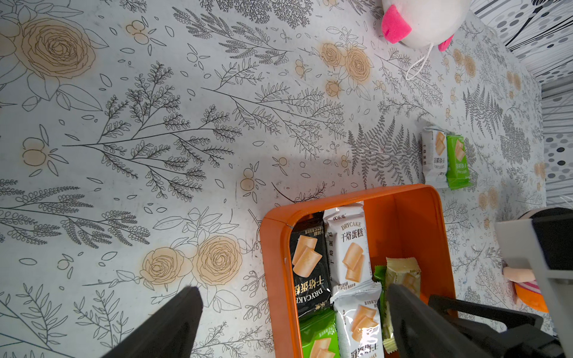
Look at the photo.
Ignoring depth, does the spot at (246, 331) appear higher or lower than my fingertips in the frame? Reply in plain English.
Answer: In the frame, the spot at (246, 331) appears lower than the fingertips.
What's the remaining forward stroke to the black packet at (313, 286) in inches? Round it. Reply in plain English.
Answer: Along where the gripper points, the separation between its tips and the black packet at (313, 286) is 2 inches.
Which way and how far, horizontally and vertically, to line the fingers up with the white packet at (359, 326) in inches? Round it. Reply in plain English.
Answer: Lining the jaws up with the white packet at (359, 326) requires a translation of 3 inches right and 4 inches down.
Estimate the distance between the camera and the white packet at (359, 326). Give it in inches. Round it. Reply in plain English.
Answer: The range from the camera to the white packet at (359, 326) is 7 inches.
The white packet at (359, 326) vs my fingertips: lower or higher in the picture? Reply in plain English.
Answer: In the picture, the white packet at (359, 326) appears lower than the fingertips.
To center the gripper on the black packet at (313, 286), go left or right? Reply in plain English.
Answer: Measured against the claw, the black packet at (313, 286) lies right.
